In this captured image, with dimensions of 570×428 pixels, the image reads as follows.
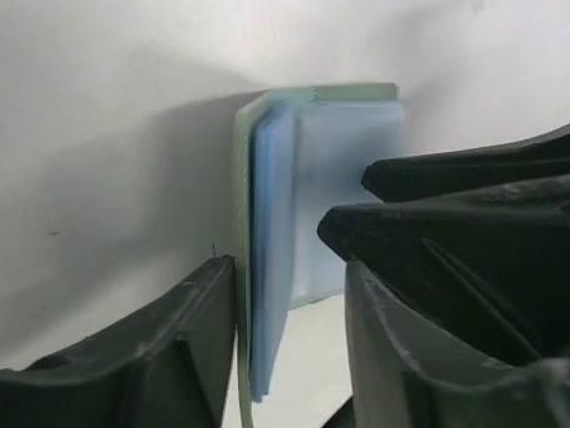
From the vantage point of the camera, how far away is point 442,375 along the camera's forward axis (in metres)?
0.066

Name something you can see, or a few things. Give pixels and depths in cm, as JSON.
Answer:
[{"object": "holder", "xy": [324, 195], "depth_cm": 22.5}]

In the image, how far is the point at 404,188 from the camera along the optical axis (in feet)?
0.735

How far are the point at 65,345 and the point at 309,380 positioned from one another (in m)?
0.145

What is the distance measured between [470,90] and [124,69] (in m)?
0.247

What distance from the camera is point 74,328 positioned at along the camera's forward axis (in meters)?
0.161

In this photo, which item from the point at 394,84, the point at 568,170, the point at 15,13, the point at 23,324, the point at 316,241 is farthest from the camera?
the point at 394,84

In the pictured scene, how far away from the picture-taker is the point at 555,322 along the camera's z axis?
143mm

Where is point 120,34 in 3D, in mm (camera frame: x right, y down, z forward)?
(-49, -54, 147)

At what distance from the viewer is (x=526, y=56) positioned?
0.380 m

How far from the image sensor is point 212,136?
18.1 centimetres

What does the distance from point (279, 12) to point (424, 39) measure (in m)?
0.114

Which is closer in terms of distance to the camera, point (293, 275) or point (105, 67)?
point (105, 67)

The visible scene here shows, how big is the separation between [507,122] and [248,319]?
31.5cm

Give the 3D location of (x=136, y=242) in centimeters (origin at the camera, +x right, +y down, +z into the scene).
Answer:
(-5.1, 0.9, 16.9)

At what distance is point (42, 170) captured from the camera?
0.464 ft

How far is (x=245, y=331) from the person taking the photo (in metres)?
0.159

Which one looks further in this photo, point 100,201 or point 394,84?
point 394,84
